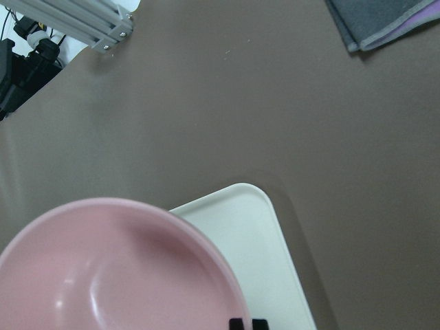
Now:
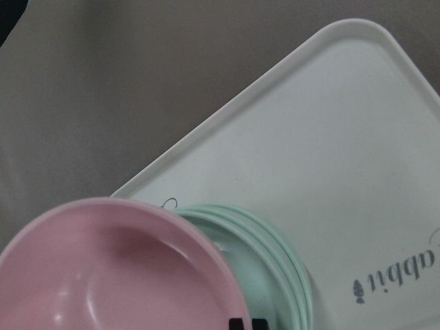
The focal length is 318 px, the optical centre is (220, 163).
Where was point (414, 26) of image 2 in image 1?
[290, 200]
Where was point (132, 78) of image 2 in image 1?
[116, 163]
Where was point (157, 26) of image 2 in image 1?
[139, 133]
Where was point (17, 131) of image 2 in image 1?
[29, 169]
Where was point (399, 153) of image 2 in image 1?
[265, 279]
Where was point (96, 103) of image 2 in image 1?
[89, 171]
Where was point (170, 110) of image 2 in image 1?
[137, 195]
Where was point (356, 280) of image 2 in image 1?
out of view
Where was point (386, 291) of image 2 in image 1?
out of view
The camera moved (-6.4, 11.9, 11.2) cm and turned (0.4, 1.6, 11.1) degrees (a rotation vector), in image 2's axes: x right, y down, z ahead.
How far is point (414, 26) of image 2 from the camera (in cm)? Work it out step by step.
Match in image 1: (290, 200)
Lens distortion: small
With the camera's turn undone = (290, 200) rotated by (-0.4, -1.6, -11.1) degrees = (287, 189)
Disparity in y = 189 - 26 = 163 px
Pixels from centre = 189 - 163 = 26 px
Depth = (focal length × move down - pixels from centre × move ahead) / disparity = (318 × 11.9 - 26 × 11.2) / 163 = (3784.2 - 291.2) / 163 = 3493 / 163 = 21.4 cm
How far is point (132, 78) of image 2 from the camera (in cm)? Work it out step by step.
Match in image 1: (116, 163)
Lens distortion: small
With the camera's turn undone = (116, 163) rotated by (-0.4, -1.6, -11.1) degrees = (108, 186)
Disparity in y = 186 - 78 = 108 px
Pixels from centre = 186 - 163 = 23 px
Depth = (focal length × move down - pixels from centre × move ahead) / disparity = (318 × 11.9 - 23 × 11.2) / 108 = (3784.2 - 257.6) / 108 = 3526.6 / 108 = 32.7 cm
